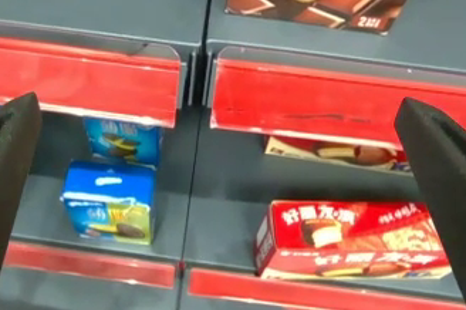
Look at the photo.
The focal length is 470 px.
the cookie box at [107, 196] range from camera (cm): 50
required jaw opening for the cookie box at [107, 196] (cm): 10
